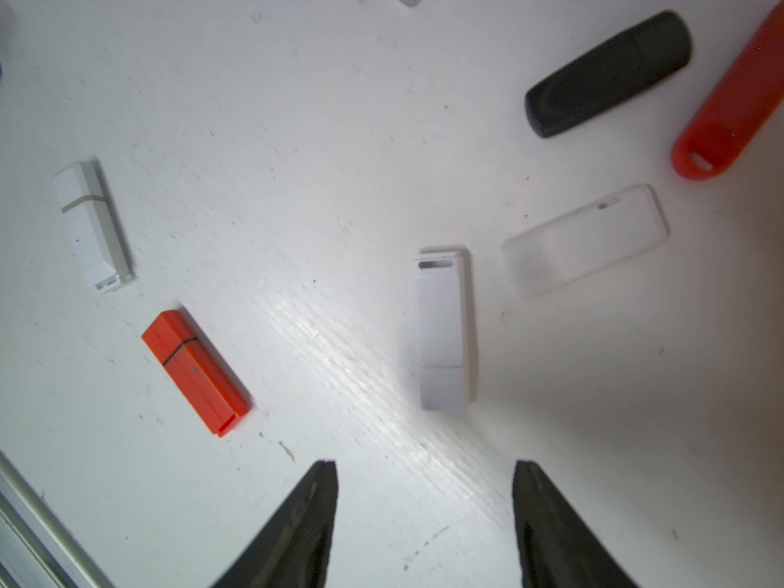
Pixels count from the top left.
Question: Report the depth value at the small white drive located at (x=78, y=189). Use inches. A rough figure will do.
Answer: 6 inches

